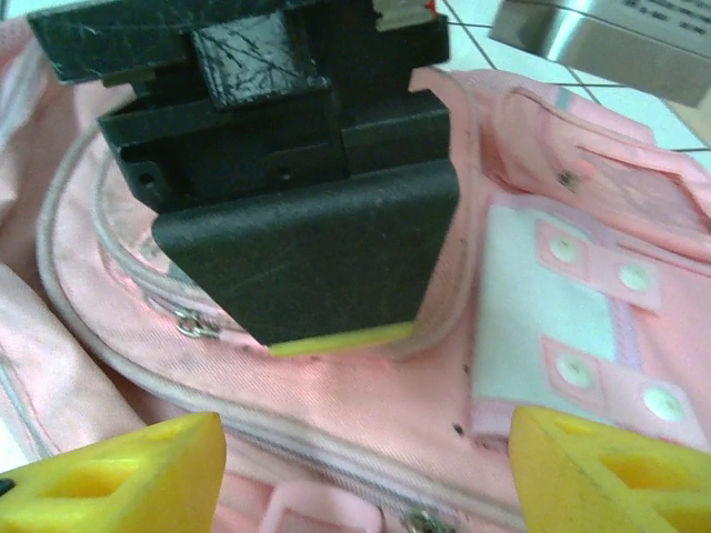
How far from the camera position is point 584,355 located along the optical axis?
6.43 inches

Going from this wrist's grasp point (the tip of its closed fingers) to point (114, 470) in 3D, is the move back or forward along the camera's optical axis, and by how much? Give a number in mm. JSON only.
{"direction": "back", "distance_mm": 21}

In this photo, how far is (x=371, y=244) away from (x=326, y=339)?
3.1 cm

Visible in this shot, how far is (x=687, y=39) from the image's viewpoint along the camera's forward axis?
9.3 cm

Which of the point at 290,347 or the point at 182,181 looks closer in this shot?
the point at 182,181

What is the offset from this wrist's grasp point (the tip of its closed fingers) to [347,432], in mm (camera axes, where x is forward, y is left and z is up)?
(46, 5, -17)

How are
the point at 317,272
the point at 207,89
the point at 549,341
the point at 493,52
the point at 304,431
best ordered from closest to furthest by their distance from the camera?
1. the point at 207,89
2. the point at 317,272
3. the point at 304,431
4. the point at 549,341
5. the point at 493,52

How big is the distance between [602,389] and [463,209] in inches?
3.52

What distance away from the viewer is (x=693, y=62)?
95 mm

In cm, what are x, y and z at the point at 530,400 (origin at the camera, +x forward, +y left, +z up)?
(14.4, -5.8, -4.3)

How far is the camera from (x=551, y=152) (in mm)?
246

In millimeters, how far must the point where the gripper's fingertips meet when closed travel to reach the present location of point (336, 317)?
26

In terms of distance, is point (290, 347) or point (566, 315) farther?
point (566, 315)

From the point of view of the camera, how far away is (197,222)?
0.080 m

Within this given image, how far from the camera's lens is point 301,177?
0.078 meters

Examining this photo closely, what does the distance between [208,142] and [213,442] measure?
59mm

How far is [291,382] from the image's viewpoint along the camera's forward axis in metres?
0.147

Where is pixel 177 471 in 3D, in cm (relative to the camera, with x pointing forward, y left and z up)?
(7.3, 3.0, -3.3)

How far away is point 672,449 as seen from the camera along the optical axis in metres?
0.069

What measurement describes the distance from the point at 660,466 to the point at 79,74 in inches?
4.21

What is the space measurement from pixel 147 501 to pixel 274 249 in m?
0.045

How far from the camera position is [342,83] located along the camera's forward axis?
0.073 metres

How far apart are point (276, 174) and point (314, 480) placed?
0.107 m

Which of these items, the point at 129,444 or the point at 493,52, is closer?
the point at 129,444

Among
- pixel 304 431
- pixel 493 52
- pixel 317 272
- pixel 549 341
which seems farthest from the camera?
pixel 493 52

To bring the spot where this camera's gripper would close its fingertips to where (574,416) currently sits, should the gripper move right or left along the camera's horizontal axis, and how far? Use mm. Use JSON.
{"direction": "right", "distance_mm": 40}

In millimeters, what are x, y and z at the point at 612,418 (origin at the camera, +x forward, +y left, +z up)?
(148, -87, -50)
